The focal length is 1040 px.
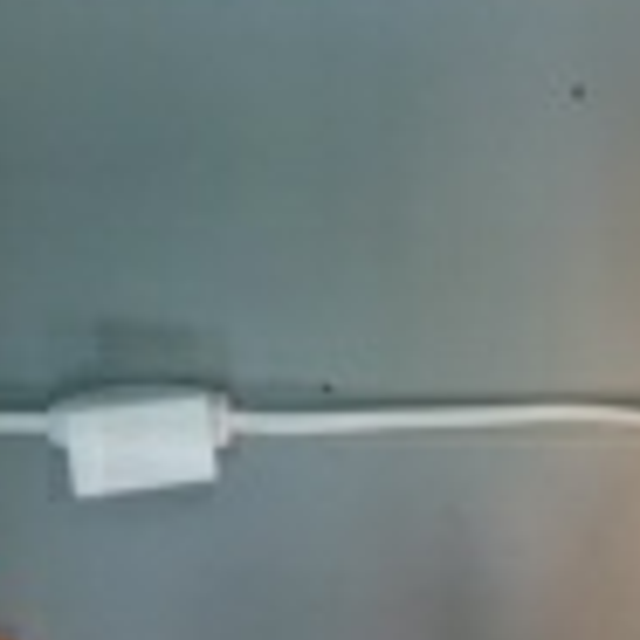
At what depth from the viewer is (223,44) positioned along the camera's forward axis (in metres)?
0.311

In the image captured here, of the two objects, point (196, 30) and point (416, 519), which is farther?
point (416, 519)

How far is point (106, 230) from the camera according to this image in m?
0.334

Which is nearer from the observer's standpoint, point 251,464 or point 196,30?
point 196,30

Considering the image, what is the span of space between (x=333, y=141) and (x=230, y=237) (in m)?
0.045

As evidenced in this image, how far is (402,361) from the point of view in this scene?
0.341 metres

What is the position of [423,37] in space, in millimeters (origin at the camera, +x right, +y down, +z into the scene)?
(30, -82, 306)

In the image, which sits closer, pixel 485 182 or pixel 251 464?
pixel 485 182

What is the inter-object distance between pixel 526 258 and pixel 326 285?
0.064 meters

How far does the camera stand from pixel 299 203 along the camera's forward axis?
0.326 m

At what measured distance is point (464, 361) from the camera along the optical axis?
34.0 cm

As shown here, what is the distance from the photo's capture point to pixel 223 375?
347 millimetres

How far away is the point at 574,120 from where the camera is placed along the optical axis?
0.310 meters

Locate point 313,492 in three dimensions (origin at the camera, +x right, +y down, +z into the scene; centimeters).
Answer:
(-0.2, 6.0, 36.2)

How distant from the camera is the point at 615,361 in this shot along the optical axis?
0.337 m

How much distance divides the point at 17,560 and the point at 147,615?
0.050m

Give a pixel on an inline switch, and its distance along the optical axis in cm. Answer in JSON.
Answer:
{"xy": [141, 443], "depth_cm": 33.0}

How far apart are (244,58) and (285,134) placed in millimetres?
25
